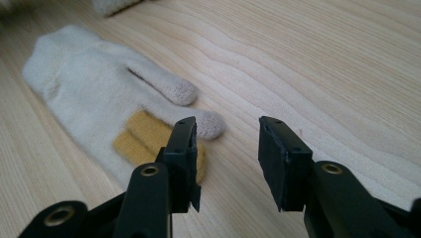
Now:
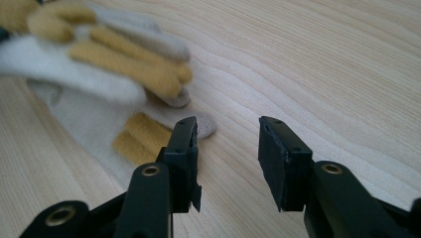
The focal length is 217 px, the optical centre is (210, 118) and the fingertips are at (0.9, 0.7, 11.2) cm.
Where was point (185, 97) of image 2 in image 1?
[191, 95]
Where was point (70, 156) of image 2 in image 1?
[68, 154]
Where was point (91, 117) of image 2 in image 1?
[91, 114]
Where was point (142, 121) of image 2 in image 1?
[145, 120]
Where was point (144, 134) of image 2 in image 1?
[147, 133]
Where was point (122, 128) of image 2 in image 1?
[124, 127]
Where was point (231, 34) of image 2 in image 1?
[242, 27]
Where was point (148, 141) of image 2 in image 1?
[152, 141]
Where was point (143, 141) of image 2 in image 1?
[146, 141]
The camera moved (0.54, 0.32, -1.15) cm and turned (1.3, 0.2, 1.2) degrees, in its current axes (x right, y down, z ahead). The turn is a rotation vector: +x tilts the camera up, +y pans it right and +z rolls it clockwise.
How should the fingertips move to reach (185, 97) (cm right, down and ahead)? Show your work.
In image 1: (191, 95)
Lens distortion: small
Corrected for the turn = (191, 95) rotated by (-1.3, -0.2, -1.2) degrees = (190, 100)
Disparity in x = 190 - 185 = 5 px, too small to triangulate
Depth: about 18.1 cm
Right of the camera = (x - centre x) * depth / focal length = (185 - 210) * 18.1 / 217 = -2.1 cm
Down from the camera = (y - centre y) * depth / focal length = (97 - 118) * 18.1 / 217 = -1.8 cm
Offset = (right, down, depth) - fingertips = (-2.1, -1.8, 18.1) - (0.9, 0.7, 11.2) = (-3.0, -2.5, 6.9) cm
Between the fingers? no
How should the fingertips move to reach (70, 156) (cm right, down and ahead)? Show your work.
In image 1: (68, 154)
Lens distortion: small
Corrected for the turn = (68, 154) rotated by (-1.3, -0.2, -1.2) degrees = (67, 162)
Disparity in y = 162 - 156 = 6 px, too small to triangulate
Depth: about 18.3 cm
Right of the camera: about -12.0 cm
Down from the camera: about 3.2 cm
Offset = (right, down, depth) - fingertips = (-12.0, 3.2, 18.3) - (0.9, 0.7, 11.2) = (-12.9, 2.5, 7.1) cm
Between the fingers? no
